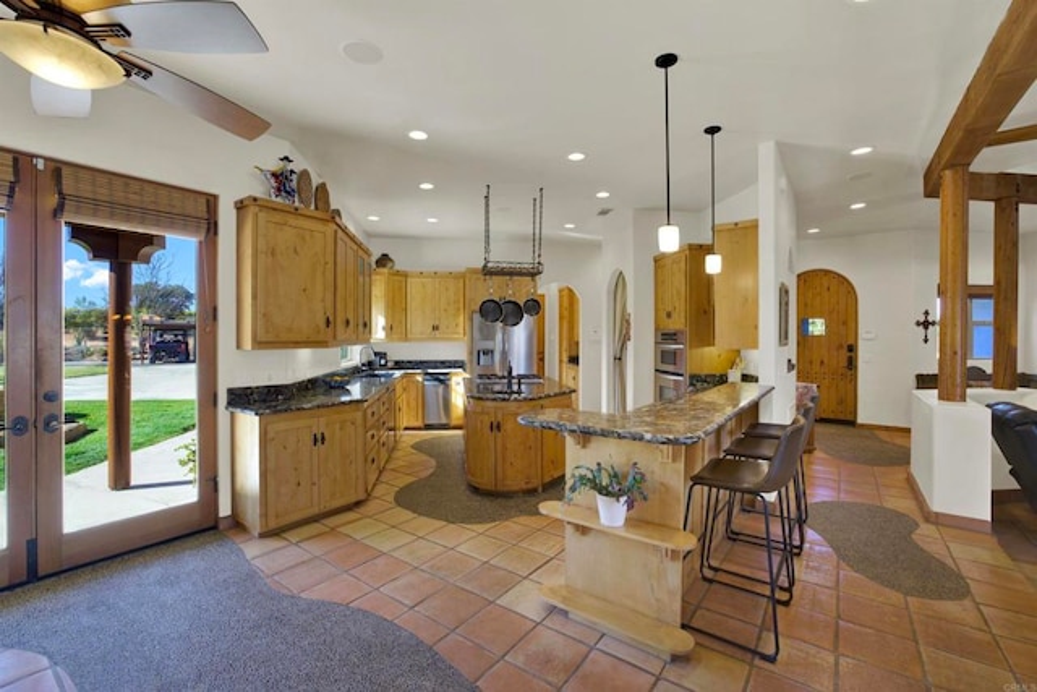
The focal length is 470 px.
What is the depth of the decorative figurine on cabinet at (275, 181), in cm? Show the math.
Edge pixels: (285, 154), (285, 202)
Actual size ≈ 35.2 cm
Size in pixels = 202 - 154 = 48 px
Depth = focal length × actual size / size in pixels = 470 × 35.2 / 48 = 344.7 cm
